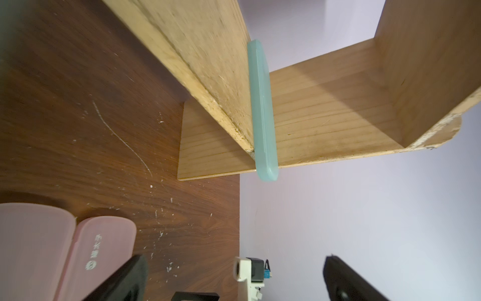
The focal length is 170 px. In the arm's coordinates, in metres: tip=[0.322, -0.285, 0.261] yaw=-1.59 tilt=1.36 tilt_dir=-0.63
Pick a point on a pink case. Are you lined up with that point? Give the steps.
Pink case: at (104, 236)
Going straight down, the gripper lands at: (17, 257)
Error right in the image ≈ 0.066 m
Error up in the image ≈ 0.022 m
Image right, in the arm's axes = (cos(yaw), sin(yaw)) = (cos(-1.59), sin(-1.59)) = (-0.019, -1.000)
Image up, in the arm's axes = (-sin(yaw), cos(yaw)) = (1.000, -0.019)
Move = error right × image right + error up × image up = 0.066 × (-0.019, -1.000) + 0.022 × (1.000, -0.019) = (0.021, -0.066) m
Target = tip + move = (0.322, -0.285) + (0.021, -0.066) = (0.343, -0.351) m
Length of the move = √(0.021² + (-0.066)²) = 0.069 m
Lined up (within 0.02 m)? 0.069 ≥ 0.02, so no
